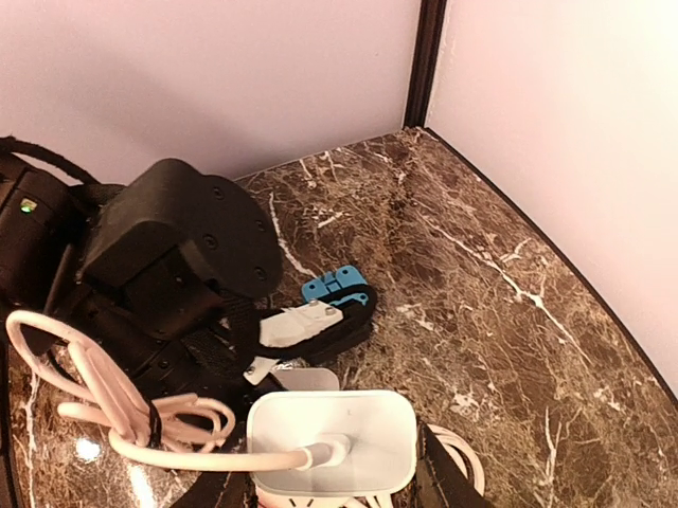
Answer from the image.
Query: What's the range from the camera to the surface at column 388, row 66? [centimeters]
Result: 53.7cm
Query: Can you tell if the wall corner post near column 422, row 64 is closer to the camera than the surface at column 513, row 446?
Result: nope
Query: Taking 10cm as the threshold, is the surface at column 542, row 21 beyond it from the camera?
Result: yep
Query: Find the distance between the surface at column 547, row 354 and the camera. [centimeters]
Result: 34.0cm
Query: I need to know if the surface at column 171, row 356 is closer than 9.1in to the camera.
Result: yep
